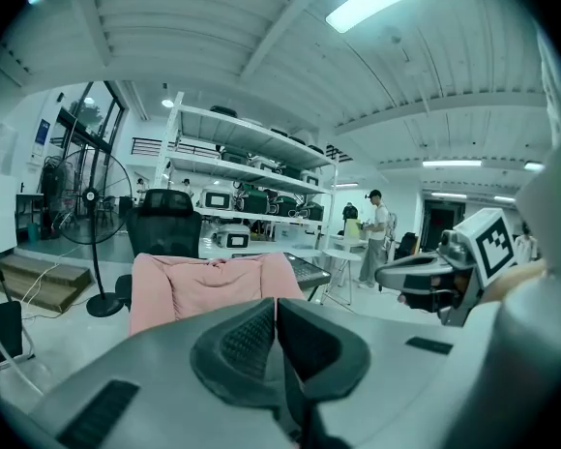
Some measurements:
<question>What's the distance to the pink chair seen at (209, 284) from the camera position?
[1] 1.99 m [2] 0.49 m [3] 1.24 m [4] 0.78 m</question>
<answer>2</answer>
<question>What's the distance to the spot at (412, 227) from the camera position?
[1] 0.79 m [2] 3.66 m [3] 0.36 m [4] 1.70 m</question>
<answer>2</answer>
<question>What's the distance to the spot at (303, 213) from the camera position?
[1] 1.88 m [2] 2.64 m</question>
<answer>1</answer>
<question>What's the distance to the spot at (302, 118) from the camera position?
[1] 1.20 m [2] 2.09 m</question>
<answer>2</answer>
